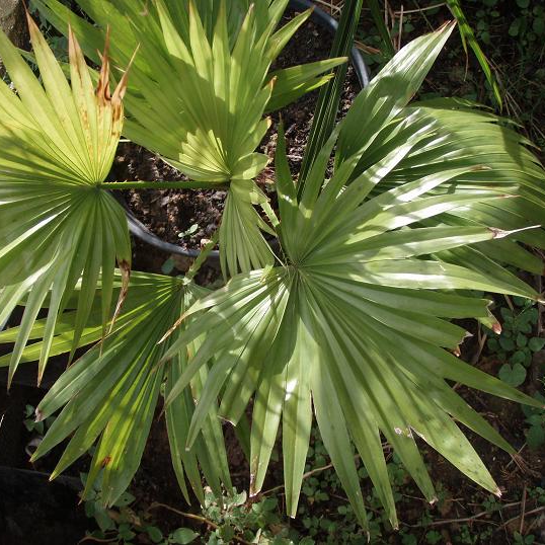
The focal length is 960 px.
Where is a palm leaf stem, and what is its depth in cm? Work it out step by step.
Location: (163, 185)
Edges: (97, 185), (228, 185)
Span in pixels = 228 − 97 = 131 px
True span ≈ 14.0 cm
Depth = focal length × true span ÷ span in pixels = 960 × 14.0 ÷ 131 = 102.6 cm
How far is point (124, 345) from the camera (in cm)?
104.7
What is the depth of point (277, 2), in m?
1.064
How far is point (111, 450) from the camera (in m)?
1.029
